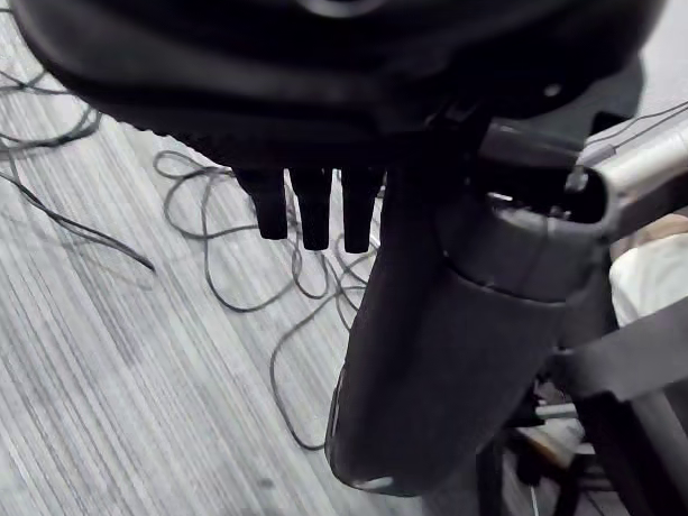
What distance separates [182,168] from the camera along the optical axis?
786 millimetres

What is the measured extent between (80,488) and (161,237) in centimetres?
41.9

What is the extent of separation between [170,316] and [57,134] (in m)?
0.400

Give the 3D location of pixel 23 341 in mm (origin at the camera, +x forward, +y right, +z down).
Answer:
(518, -467, 123)

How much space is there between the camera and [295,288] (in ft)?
2.697

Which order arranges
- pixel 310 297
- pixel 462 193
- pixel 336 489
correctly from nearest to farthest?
pixel 462 193
pixel 336 489
pixel 310 297

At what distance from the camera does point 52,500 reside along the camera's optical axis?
0.457 m

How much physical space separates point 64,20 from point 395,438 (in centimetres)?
9.5

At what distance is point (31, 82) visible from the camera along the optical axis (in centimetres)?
68.5

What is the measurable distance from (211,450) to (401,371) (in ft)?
2.113

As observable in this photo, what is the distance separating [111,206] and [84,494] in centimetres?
46.9

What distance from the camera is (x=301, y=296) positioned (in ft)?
2.699

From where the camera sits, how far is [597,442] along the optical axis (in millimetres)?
365

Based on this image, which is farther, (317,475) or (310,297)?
(310,297)

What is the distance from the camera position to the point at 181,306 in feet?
2.165

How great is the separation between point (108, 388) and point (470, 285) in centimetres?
65.4

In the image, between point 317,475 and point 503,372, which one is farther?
point 317,475

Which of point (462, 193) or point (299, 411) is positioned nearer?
point (462, 193)

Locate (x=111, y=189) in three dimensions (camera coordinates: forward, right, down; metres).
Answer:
(0.682, -0.440, -0.130)

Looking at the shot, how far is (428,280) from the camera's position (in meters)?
0.068

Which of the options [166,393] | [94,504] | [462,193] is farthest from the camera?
[166,393]

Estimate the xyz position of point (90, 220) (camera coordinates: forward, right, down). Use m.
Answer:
(0.639, -0.449, -0.066)

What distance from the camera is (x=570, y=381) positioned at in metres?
0.368
